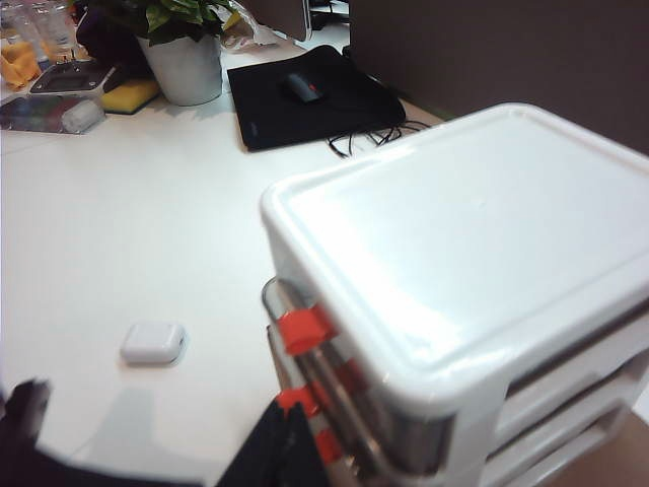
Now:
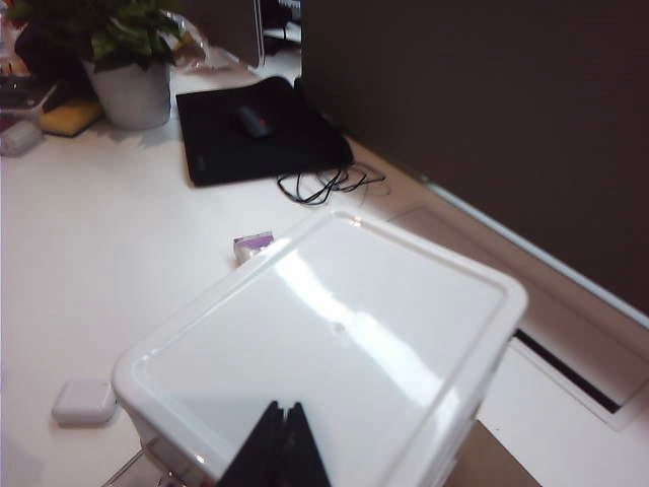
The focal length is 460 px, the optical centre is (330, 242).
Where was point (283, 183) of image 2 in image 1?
[335, 143]
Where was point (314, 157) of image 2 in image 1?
[366, 117]
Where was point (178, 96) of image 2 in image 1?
[230, 71]
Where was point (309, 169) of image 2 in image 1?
[361, 130]
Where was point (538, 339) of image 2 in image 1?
hidden
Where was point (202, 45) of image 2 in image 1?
[250, 22]
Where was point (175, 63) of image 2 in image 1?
[225, 43]
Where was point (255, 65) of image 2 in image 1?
[302, 39]
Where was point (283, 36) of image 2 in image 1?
[329, 10]
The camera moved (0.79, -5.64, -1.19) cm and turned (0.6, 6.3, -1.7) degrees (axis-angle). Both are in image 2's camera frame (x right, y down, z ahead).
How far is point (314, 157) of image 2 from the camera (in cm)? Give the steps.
Match in image 1: (366, 117)
Lens distortion: small
Corrected for the turn = (366, 117) rotated by (-0.6, -6.3, 1.7) degrees = (319, 123)
Parallax in y = 123 − 157 = -34 px
Pixels from centre = 123 − 242 = -119 px
Depth = (focal length × move down − pixels from centre × move ahead) / parallax = (460 × (-5.64) − (-119) × (-1.19)) / (-34) = (-2594.4 − 141.61) / (-34) = -2736.01 / (-34) = 80.5 cm
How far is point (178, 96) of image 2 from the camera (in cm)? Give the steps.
Match in image 1: (230, 71)
Lens distortion: small
Corrected for the turn = (230, 71) rotated by (-0.6, -6.3, 1.7) degrees = (181, 68)
Parallax in y = 68 − 96 = -28 px
Pixels from centre = 68 − 242 = -174 px
Depth = (focal length × move down − pixels from centre × move ahead) / parallax = (460 × (-5.64) − (-174) × (-1.19)) / (-28) = (-2594.4 − 207.06) / (-28) = -2801.46 / (-28) = 100.1 cm
